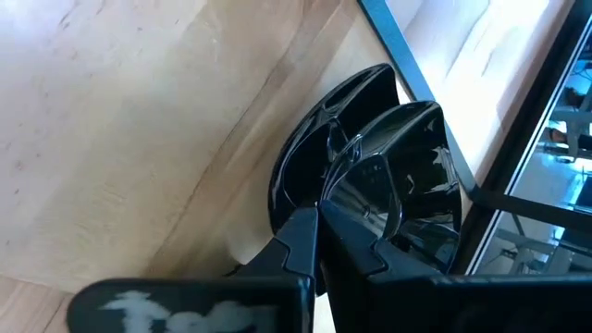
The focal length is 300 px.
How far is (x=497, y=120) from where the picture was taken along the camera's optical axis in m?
0.275

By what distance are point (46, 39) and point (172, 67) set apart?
0.035m

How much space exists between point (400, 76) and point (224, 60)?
0.370 ft

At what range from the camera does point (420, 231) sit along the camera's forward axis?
129 millimetres

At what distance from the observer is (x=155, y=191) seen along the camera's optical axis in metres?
0.111

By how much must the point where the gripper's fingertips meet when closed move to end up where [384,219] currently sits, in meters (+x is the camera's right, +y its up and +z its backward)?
(0.025, -0.003, -0.009)

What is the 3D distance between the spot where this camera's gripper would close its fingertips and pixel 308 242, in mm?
37

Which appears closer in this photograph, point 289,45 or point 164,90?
point 164,90

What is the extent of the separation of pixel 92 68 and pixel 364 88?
0.101 metres

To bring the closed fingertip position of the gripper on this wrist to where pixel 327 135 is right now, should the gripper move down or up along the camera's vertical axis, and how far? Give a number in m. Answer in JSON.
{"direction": "up", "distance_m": 0.031}

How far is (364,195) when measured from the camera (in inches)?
4.52

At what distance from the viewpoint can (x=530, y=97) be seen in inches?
11.78

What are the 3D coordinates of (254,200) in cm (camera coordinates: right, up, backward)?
(-1.8, -1.6, -13.8)

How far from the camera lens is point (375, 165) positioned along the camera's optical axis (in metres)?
0.114

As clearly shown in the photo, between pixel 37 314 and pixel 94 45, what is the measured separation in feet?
0.289

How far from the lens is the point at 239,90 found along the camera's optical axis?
0.123 metres

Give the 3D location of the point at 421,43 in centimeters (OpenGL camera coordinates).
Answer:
(7.9, 7.5, -18.6)

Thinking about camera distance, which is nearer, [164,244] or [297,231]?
[297,231]

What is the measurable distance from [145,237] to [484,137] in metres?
0.275

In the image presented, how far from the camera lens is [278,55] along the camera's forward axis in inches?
5.13

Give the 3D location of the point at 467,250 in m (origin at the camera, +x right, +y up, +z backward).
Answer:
(0.151, -0.074, -0.262)

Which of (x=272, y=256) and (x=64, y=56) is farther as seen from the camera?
(x=64, y=56)

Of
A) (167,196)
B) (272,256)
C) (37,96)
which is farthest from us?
(167,196)

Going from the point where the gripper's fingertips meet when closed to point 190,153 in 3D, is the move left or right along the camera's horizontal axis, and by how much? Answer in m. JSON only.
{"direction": "left", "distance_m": 0.051}

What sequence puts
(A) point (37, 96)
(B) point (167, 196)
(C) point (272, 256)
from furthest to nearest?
(B) point (167, 196) > (A) point (37, 96) > (C) point (272, 256)

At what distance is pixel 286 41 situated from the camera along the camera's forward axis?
0.429ft

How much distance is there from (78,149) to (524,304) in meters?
0.115
